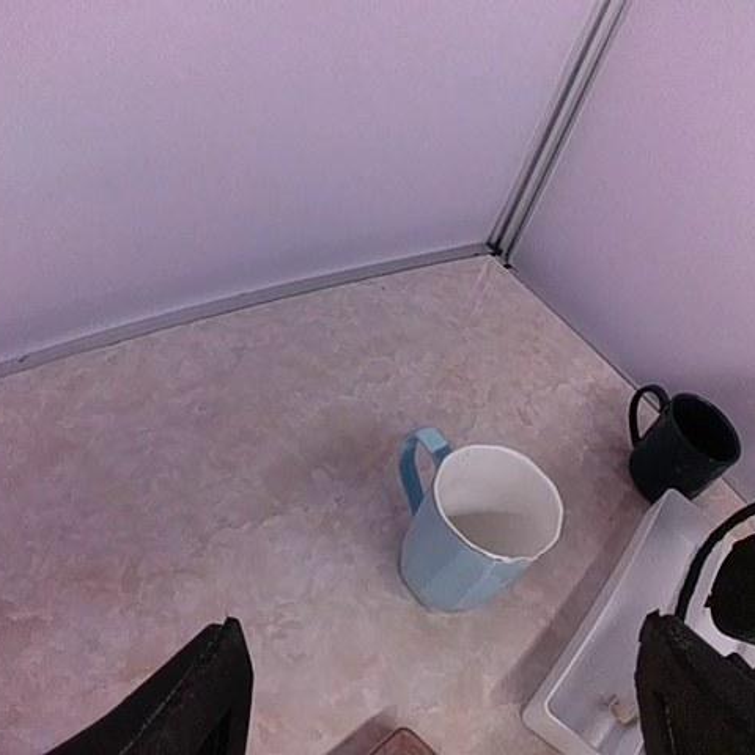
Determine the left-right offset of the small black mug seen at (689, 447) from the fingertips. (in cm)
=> Looks like 23.1cm right.
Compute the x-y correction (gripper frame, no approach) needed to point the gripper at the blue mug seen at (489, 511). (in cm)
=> It's 3.8cm right and 15.9cm down in the gripper's frame.
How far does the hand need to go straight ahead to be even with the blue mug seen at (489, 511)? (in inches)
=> 9.1in ahead.
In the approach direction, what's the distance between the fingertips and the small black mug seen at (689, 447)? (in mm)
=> 326mm.
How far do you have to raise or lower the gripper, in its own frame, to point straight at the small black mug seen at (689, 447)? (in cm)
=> It's 17.3cm down.
